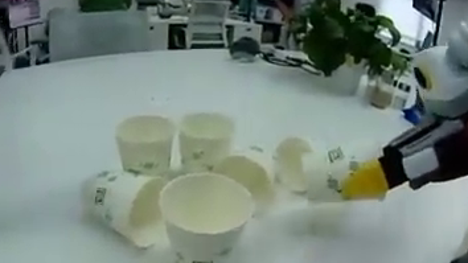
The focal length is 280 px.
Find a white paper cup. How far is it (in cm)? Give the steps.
Location: (205, 208)
Edges: (160, 206), (237, 240)
Size in the image = sqrt((237 - 160)^2 + (240 - 206)^2) = 84 px
Physical size ≈ 6.9 cm
Distance = focal length * physical size / size in the image = 280 * 6.9 / 84 = 23.0 cm
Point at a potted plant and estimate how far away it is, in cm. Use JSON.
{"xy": [347, 42], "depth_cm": 72.9}
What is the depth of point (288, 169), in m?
0.382
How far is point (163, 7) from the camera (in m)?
3.408
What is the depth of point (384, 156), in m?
0.241
